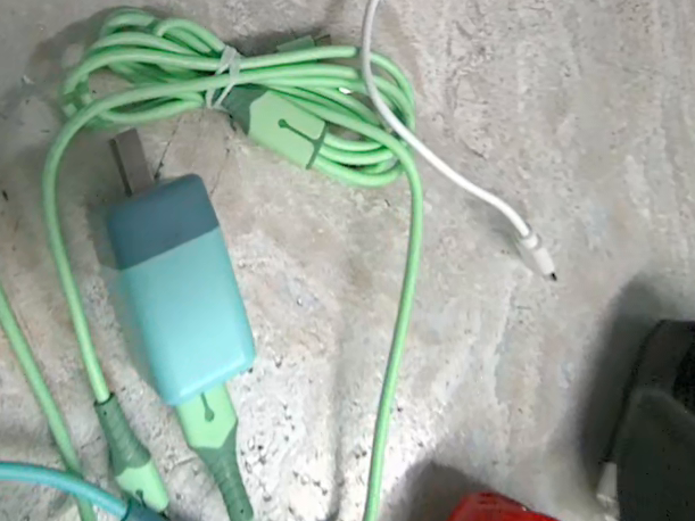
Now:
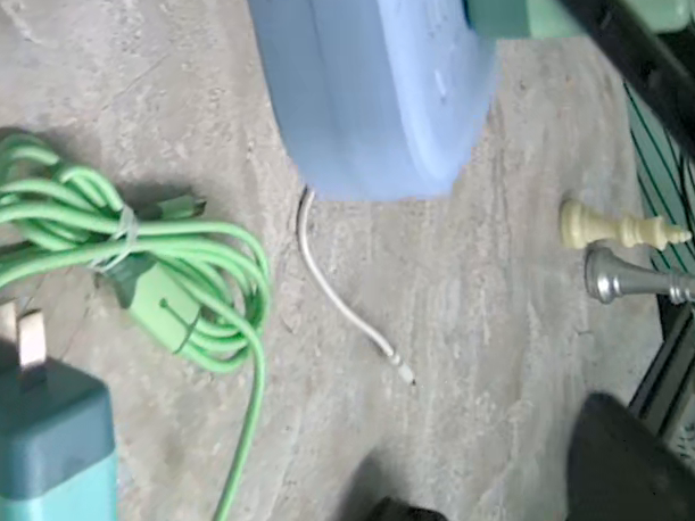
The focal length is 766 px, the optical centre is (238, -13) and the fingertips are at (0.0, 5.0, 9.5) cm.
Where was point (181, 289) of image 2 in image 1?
[301, 110]
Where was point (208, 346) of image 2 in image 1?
[345, 159]
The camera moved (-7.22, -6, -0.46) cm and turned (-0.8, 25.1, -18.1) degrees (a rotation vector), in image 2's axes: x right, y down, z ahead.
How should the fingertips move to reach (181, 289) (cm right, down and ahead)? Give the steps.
In image 1: (301, 110)
Lens distortion: small
Without the rotation = (301, 110) rotated by (0.8, -25.1, 18.1) degrees = (-85, 66)
Disparity in x = -85 − 181 = -266 px
Pixels from centre = -85 − 238 = -323 px
Depth = (focal length × move right − pixels from centre × move ahead) / disparity = (766 × (-7.22) − (-323) × (-0.46)) / (-266) = (-5530.52 − 148.58) / (-266) = -5679.1 / (-266) = 21.4 cm
Right of the camera ≈ -1.6 cm
Down from the camera ≈ 7.9 cm
Offset = (right, down, depth) − fingertips = (-1.6, 7.9, 21.4) − (0.0, 5.0, 9.5) = (-1.6, 2.9, 11.9) cm
Is that point where the fingertips would close? no
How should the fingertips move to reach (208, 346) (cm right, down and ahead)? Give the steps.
In image 1: (345, 159)
Lens distortion: small
Without the rotation = (345, 159) rotated by (0.8, -25.1, 18.1) degrees = (-54, 127)
Disparity in x = -54 − 208 = -262 px
Pixels from centre = -54 − 238 = -292 px
Depth = (focal length × move right − pixels from centre × move ahead) / disparity = (766 × (-7.22) − (-292) × (-0.46)) / (-262) = (-5530.52 − 134.32) / (-262) = -5664.84 / (-262) = 21.6 cm
Right of the camera ≈ -0.8 cm
Down from the camera ≈ 9.5 cm
Offset = (right, down, depth) − fingertips = (-0.8, 9.5, 21.6) − (0.0, 5.0, 9.5) = (-0.8, 4.5, 12.1) cm
Is that point where the fingertips would close? no
